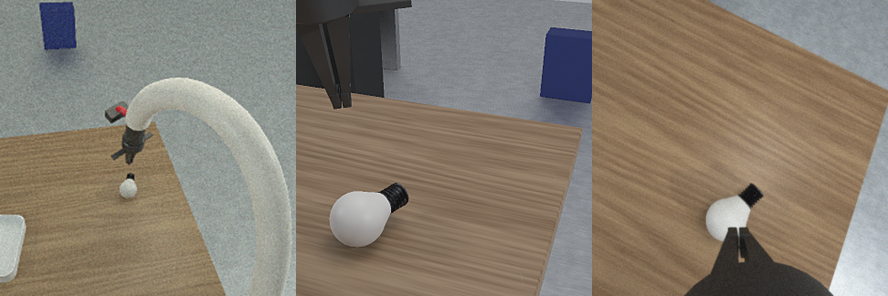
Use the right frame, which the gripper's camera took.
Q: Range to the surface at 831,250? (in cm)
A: 31.1cm
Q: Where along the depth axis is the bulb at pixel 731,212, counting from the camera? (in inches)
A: 9.8in
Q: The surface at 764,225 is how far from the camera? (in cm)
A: 30.3cm
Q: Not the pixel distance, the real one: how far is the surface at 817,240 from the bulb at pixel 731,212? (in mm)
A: 149mm
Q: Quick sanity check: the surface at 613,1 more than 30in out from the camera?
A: No
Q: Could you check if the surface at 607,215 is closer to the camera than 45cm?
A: Yes
